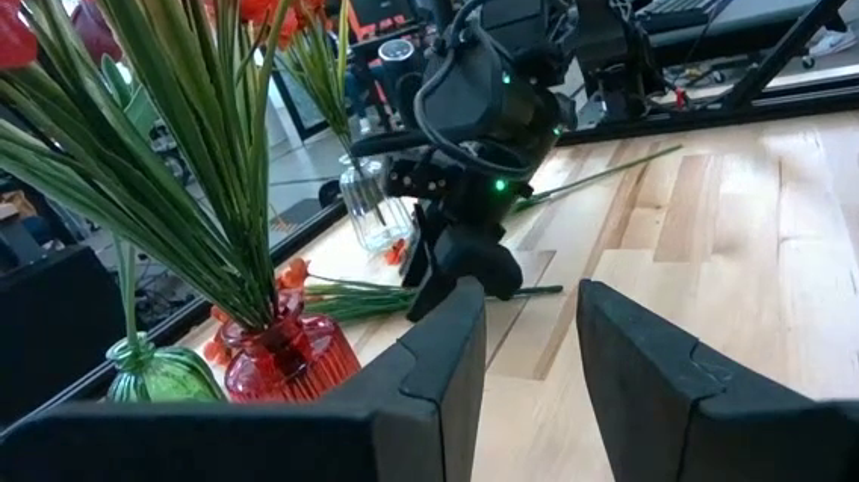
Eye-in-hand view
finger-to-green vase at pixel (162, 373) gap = 348 mm
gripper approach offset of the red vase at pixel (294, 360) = 74 mm
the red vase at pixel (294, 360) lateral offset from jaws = left: 91 mm
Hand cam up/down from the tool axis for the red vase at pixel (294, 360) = down
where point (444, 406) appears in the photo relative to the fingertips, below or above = below
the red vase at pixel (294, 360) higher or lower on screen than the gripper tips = lower
